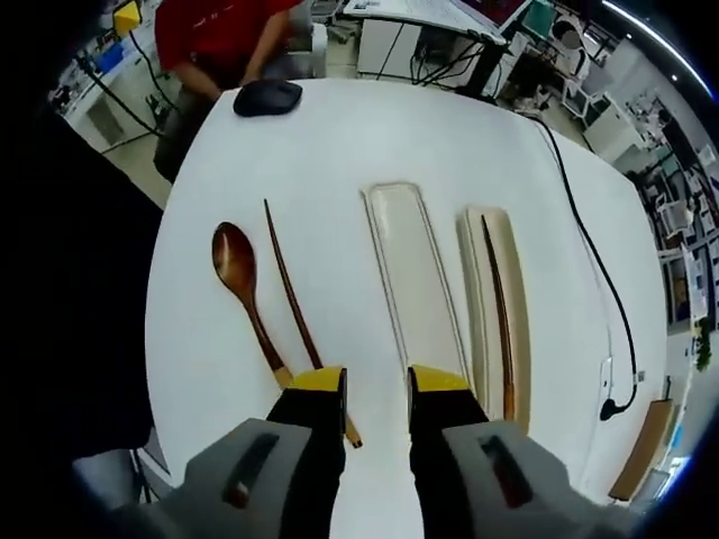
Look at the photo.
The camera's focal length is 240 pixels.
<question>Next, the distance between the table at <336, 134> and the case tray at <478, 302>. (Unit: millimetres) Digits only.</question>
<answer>233</answer>
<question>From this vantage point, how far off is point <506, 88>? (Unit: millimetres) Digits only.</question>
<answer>1400</answer>
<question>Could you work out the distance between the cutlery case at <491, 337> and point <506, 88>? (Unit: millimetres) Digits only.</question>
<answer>2269</answer>
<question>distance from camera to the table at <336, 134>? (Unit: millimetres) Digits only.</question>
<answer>244</answer>
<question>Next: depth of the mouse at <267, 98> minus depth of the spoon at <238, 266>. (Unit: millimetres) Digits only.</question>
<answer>51</answer>
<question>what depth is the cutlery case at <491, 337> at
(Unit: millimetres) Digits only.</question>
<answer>189</answer>
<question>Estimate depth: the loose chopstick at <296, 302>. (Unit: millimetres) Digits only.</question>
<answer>185</answer>
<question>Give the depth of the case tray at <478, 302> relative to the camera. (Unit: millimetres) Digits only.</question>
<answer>193</answer>
